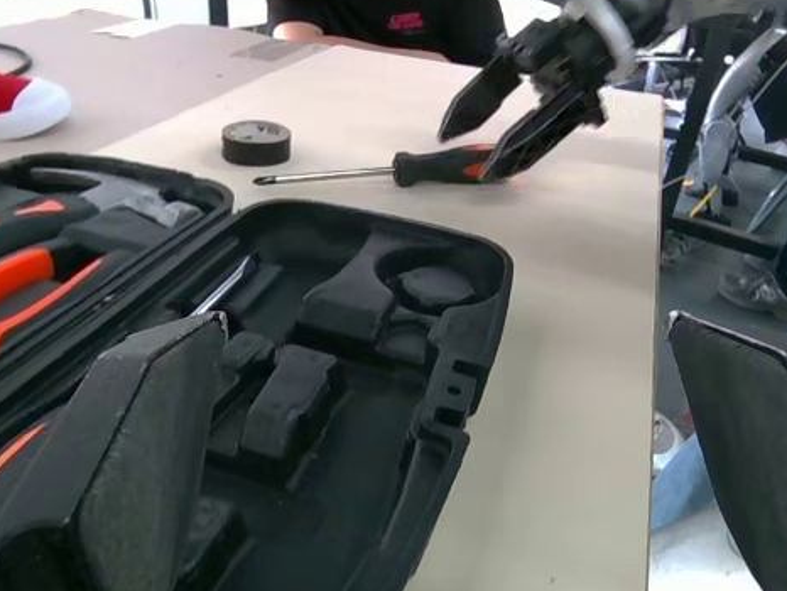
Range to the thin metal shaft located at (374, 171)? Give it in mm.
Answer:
about 459 millimeters
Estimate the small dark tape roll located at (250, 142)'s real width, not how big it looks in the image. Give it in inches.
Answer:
about 1.8 inches
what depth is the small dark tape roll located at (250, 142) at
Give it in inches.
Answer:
about 18.3 inches
